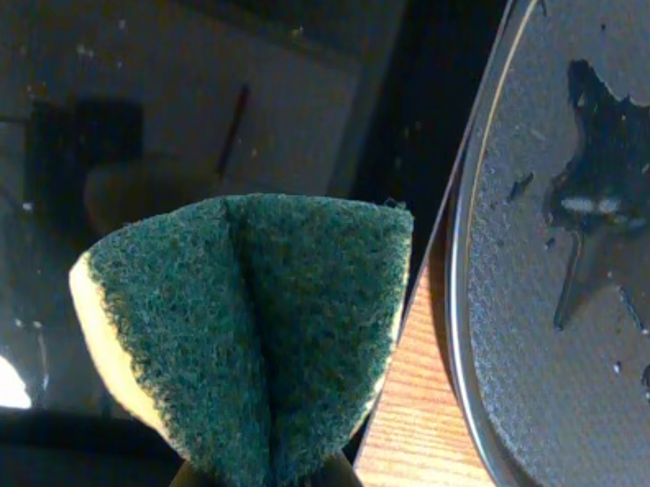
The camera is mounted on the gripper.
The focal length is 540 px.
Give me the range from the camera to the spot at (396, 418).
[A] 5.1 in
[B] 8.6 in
B
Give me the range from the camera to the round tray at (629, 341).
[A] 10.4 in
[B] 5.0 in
A
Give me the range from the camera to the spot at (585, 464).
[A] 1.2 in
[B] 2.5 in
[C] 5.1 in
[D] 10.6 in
D
